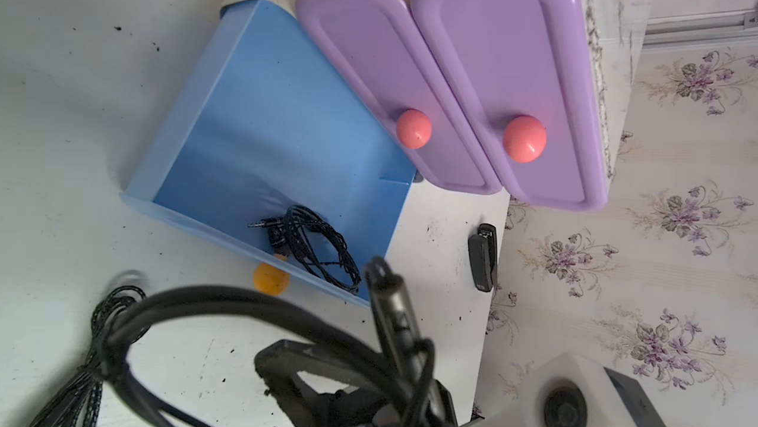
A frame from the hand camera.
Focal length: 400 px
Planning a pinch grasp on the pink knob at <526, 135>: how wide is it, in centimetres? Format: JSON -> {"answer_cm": 2.3}
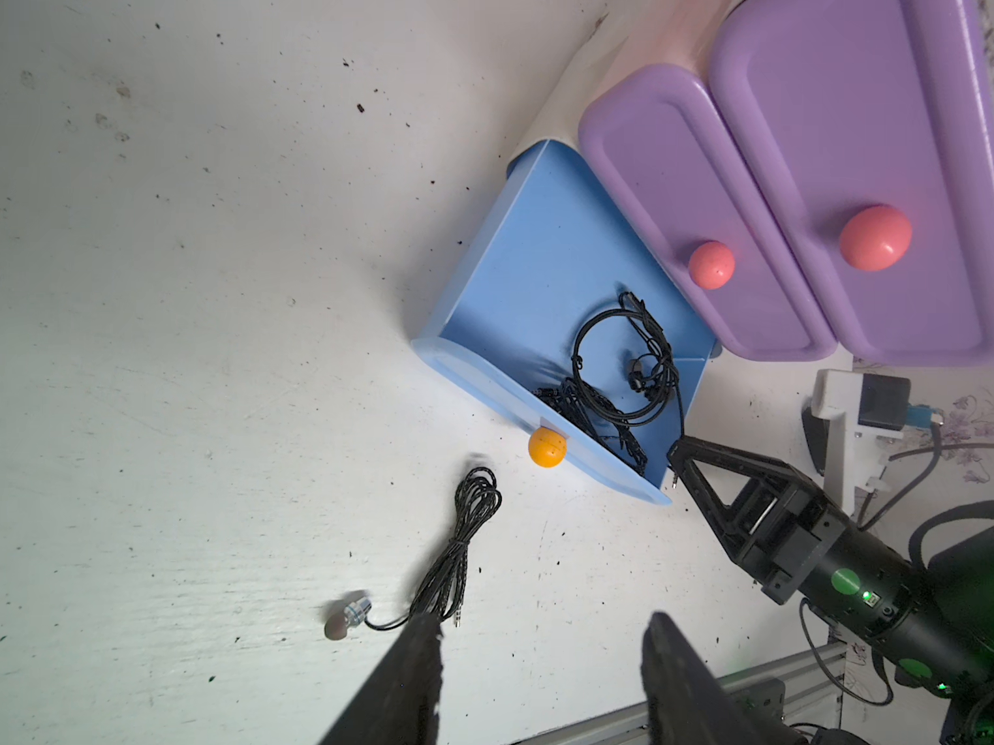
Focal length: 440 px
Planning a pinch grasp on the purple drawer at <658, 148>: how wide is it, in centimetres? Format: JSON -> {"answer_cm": 6.3}
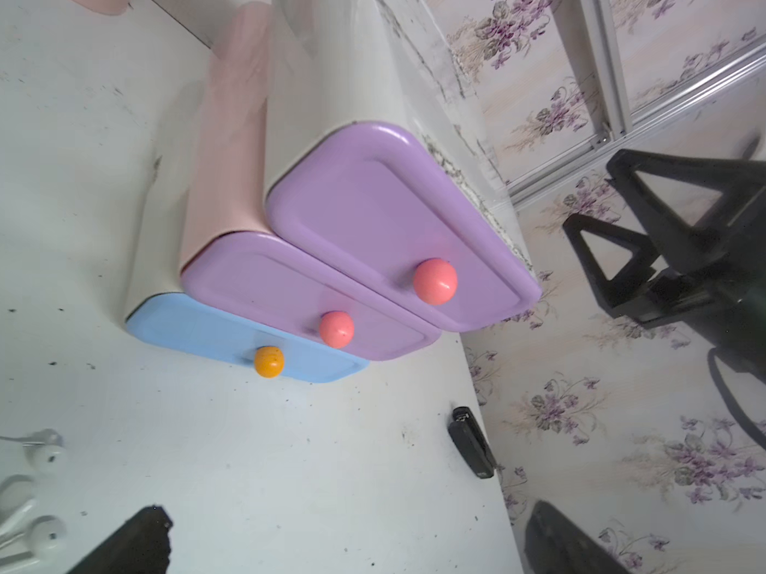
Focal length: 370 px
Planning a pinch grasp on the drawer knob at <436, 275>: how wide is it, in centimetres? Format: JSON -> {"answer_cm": 2.3}
